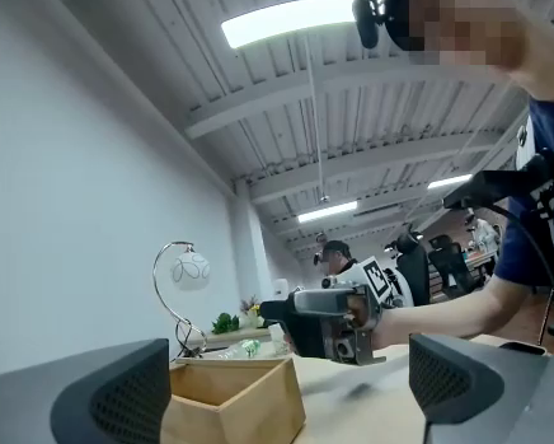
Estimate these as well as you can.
Is the point at (253, 372) nearer the camera than the point at (344, 379), or is it the reverse? Format: JSON
=> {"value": "point at (253, 372)"}
the point at (275, 388) or the point at (226, 270) nearer to camera
Format: JSON
=> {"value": "point at (275, 388)"}
Determine whether the point at (244, 181) is positioned at a distance of less than 700 cm from the camera. Format: JSON
=> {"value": true}
Find which of the point at (294, 223) and the point at (121, 155) lies farther from the camera. Format: JSON
=> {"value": "point at (294, 223)"}
